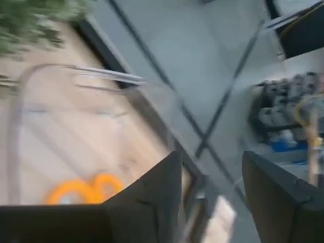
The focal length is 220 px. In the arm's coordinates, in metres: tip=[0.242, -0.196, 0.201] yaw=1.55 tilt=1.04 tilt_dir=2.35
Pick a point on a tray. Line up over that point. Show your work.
Tray: at (84, 191)
Where the gripper would land: (51, 176)
Error right in the picture ≈ 0.037 m
Error up in the picture ≈ -0.016 m
Picture right, in the arm's axes = (cos(yaw), sin(yaw)) = (cos(1.55), sin(1.55)) = (0.021, 1.000)
Picture up, in the arm's axes = (-sin(yaw), cos(yaw)) = (-1.000, 0.021)
Move = error right · picture right + error up · picture up = 0.037 · (0.021, 1.000) + (-0.016) · (-1.000, 0.021) = (0.017, 0.037) m
Goal = tip + move = (0.242, -0.196) + (0.017, 0.037) = (0.259, -0.159) m
Distance to move = √(0.017² + 0.037²) = 0.041 m
Lined up before moving (within 0.02 m)? 0.041 ≥ 0.02, so no
